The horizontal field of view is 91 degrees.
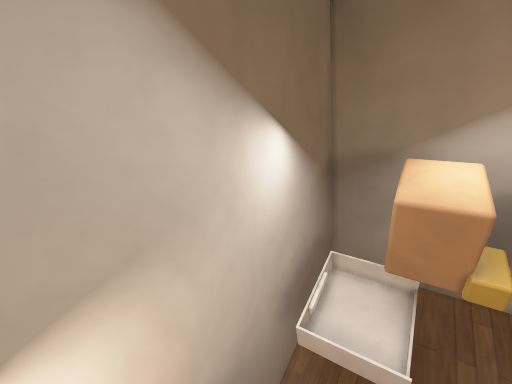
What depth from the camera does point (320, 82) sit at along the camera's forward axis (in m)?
1.681

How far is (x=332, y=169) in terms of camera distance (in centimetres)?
222.6

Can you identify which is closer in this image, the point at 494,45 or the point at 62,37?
the point at 62,37

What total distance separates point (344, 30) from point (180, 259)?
5.675 feet

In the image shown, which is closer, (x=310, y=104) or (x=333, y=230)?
(x=310, y=104)

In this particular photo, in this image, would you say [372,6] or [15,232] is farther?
[372,6]

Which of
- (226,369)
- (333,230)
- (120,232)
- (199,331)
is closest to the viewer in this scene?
(120,232)

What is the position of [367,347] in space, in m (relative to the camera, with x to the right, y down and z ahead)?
(0.615, 0.857, 1.379)

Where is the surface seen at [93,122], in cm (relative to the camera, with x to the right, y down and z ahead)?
(-36.5, -15.6, 56.2)

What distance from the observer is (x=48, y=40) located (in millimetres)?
475

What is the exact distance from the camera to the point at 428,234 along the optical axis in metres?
1.202

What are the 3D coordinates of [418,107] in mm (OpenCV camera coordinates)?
(1074, -558, 1653)

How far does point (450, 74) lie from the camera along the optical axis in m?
1.485

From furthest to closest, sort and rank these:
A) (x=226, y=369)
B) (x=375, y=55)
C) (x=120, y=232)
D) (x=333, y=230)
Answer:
(x=333, y=230)
(x=375, y=55)
(x=226, y=369)
(x=120, y=232)

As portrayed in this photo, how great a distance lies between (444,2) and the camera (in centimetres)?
134.5

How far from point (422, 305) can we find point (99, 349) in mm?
2559

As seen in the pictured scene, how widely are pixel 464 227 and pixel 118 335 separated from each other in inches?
54.42

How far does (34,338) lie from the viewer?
53.1cm

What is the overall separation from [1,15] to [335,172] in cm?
213.7

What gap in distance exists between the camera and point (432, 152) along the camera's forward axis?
174.8cm

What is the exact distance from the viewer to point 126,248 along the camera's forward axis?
677 mm

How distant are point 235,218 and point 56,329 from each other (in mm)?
666

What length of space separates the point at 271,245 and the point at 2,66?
1.246 m
